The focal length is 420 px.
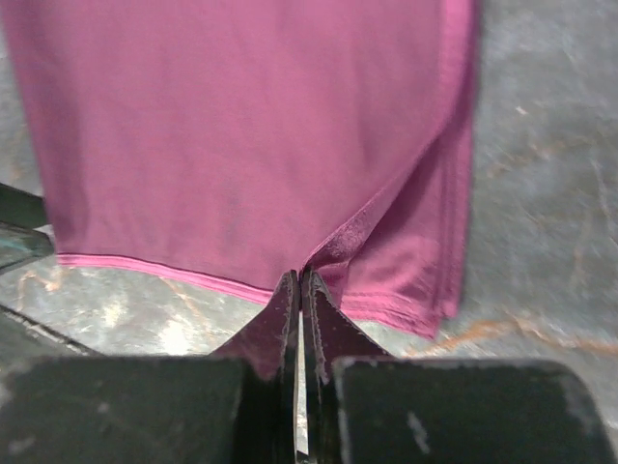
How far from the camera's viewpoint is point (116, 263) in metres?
0.255

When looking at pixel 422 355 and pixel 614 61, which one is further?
pixel 422 355

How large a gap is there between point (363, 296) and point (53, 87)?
20.9cm

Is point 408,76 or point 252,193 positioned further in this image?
point 252,193

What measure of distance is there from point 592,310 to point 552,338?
0.017 metres

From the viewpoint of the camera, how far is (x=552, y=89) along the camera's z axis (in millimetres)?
124

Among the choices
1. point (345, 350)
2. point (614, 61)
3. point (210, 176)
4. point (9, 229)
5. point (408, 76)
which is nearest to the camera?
point (345, 350)

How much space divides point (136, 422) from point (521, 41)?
0.140m

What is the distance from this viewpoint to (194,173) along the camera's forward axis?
0.206 metres

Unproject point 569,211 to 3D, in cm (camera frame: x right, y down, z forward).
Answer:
(8.3, -0.7, 13.2)

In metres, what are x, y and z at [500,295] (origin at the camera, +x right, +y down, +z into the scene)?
(0.070, 0.023, 0.151)

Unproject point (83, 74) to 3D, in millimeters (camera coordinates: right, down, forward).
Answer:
(-122, -85, 224)

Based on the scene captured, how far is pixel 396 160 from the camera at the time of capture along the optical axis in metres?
0.153

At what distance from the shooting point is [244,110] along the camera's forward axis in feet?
0.588

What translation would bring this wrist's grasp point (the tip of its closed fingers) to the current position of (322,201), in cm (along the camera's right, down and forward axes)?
(0.8, -3.0, 2.5)

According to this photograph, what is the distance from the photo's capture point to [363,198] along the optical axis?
0.164 m

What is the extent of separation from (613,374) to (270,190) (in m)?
0.145

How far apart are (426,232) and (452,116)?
0.139 ft

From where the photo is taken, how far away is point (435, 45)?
13.5 cm

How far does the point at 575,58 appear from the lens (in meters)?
0.119

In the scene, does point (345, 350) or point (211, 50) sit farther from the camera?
point (211, 50)

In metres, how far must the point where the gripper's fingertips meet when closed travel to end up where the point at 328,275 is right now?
0.028

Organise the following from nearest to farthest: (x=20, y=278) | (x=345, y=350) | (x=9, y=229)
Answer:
1. (x=345, y=350)
2. (x=9, y=229)
3. (x=20, y=278)

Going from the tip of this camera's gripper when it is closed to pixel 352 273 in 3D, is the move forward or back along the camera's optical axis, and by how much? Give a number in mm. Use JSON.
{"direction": "forward", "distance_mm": 26}

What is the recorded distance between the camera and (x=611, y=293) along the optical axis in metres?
0.133

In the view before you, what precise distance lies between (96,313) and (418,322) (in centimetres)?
24.2

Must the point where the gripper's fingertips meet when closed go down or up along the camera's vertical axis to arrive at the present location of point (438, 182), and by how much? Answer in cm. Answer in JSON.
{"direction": "up", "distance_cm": 3.5}
